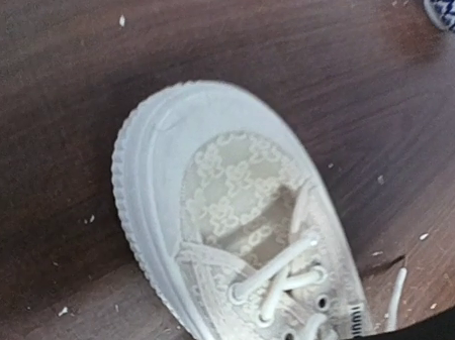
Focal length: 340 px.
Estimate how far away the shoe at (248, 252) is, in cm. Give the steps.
Actual size ≈ 9.0 cm
Opposite edges: (167, 305), (329, 201)
Size in pixels = sqrt((329 - 167)^2 + (305 - 201)^2) = 193 px
Depth = focal length * actual size / size in pixels = 340 * 9.0 / 193 = 15.9 cm
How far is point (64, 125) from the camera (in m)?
0.14
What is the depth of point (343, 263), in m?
0.16
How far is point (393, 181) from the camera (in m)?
0.26
